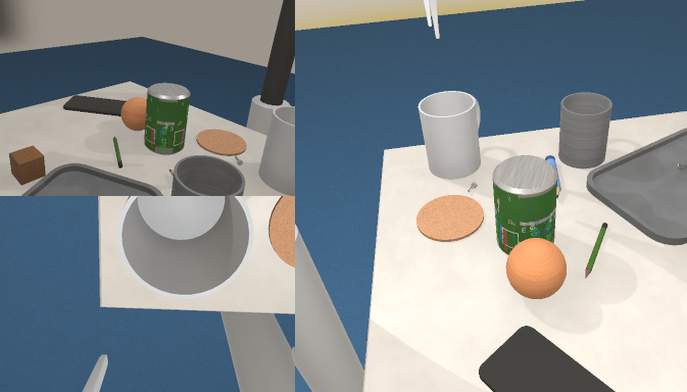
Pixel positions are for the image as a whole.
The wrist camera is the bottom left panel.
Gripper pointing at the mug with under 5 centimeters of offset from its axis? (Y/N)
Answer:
Y.
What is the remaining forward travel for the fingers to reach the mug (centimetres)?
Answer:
20.9 centimeters from the fingertips.
